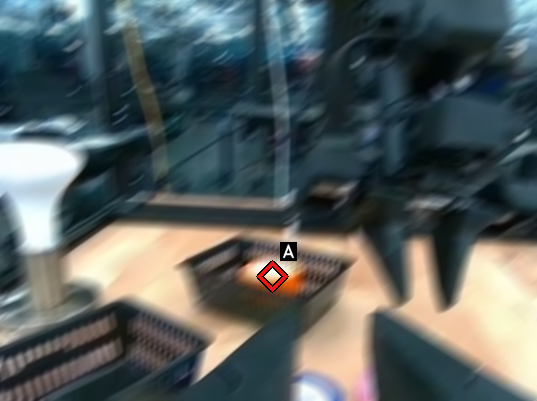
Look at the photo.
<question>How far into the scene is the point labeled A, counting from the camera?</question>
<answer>0.489 m.</answer>
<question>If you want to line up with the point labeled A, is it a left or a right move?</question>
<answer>Left.</answer>
